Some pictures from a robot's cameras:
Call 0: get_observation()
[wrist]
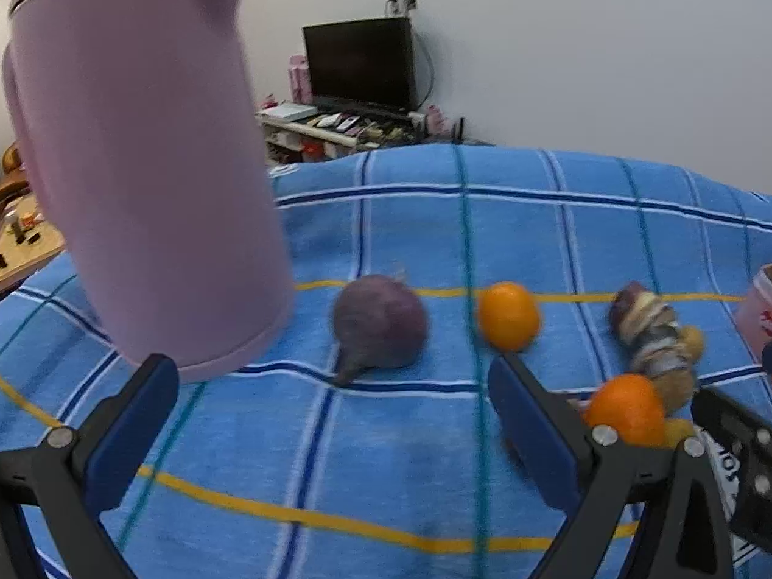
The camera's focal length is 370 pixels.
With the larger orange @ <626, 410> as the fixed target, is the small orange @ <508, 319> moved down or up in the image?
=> down
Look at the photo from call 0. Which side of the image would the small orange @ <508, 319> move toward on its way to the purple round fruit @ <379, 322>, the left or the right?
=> left
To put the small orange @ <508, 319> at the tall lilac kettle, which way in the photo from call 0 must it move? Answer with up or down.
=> up
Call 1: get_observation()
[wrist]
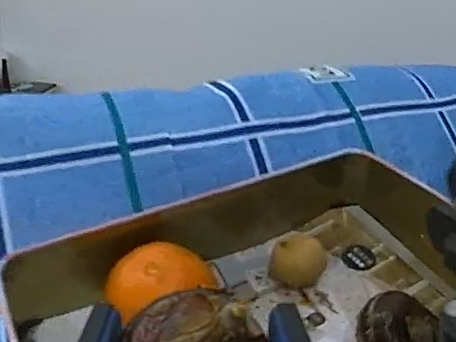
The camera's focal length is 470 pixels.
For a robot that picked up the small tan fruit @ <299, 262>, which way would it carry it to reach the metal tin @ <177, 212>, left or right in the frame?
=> left
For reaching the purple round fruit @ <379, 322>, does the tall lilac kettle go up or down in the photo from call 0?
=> down
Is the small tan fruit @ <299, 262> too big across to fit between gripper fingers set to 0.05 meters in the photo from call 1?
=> no
